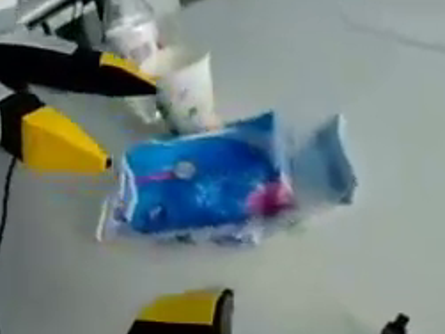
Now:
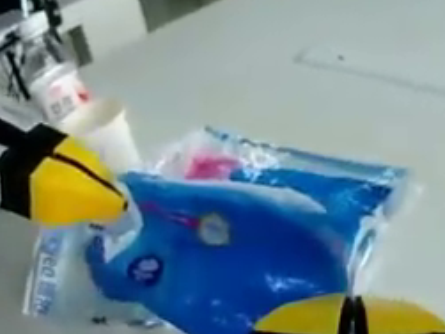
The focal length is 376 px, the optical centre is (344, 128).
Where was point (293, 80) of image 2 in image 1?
[348, 46]
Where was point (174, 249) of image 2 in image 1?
moved
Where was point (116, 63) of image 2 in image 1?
[166, 29]
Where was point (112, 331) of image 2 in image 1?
[190, 252]
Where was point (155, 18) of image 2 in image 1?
out of view
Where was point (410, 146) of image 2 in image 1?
out of view
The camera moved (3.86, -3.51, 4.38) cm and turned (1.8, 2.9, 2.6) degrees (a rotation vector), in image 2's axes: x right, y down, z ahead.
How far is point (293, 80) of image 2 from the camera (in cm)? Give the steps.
Same point in image 1: (348, 46)
Lens distortion: small
Without the rotation = (348, 46) rotated by (-1.8, -2.9, -2.6) degrees = (326, 59)
Parallax in x = 326 - 293 = 33 px
Pixels from centre = 326 - 344 = -18 px
Depth = (focal length * move right - pixels from centre * move ahead) / parallax = (376 * 3.86 - (-18) * 4.38) / 33 = (1451.36 - (-78.84)) / 33 = 1530.2 / 33 = 46.4 cm
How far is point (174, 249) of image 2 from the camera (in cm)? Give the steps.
Same point in image 1: it moved, so can't triangulate
Depth ≈ 15.2 cm
